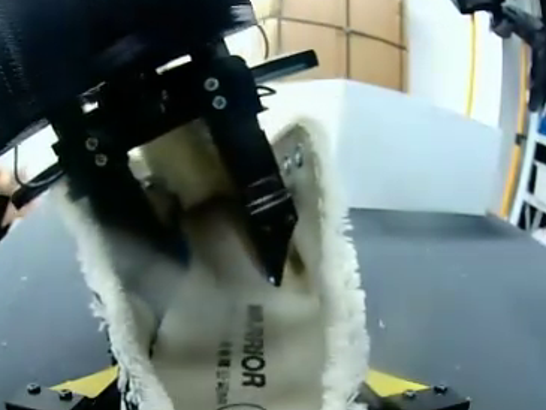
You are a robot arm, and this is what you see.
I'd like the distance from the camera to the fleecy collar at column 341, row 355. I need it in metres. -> About 0.080 m from the camera.
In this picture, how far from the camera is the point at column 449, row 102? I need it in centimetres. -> The point at column 449, row 102 sits about 136.7 cm away.
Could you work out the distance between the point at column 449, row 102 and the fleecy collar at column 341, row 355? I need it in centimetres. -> Close to 166.0 cm.
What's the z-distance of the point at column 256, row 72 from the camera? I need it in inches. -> It's about 4.5 in away.
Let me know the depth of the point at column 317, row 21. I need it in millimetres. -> 1336 mm.
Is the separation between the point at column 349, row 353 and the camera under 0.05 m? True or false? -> False.
